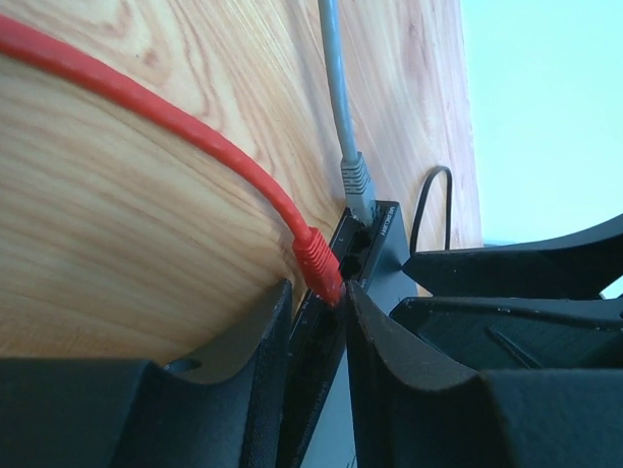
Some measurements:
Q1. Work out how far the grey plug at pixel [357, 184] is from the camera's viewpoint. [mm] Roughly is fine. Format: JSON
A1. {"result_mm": 166}

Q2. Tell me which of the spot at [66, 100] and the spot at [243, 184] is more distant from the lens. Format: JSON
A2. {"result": "spot at [243, 184]"}

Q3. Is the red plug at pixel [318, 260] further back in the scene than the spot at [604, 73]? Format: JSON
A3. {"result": false}

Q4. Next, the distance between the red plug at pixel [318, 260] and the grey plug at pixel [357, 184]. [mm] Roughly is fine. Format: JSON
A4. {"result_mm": 41}

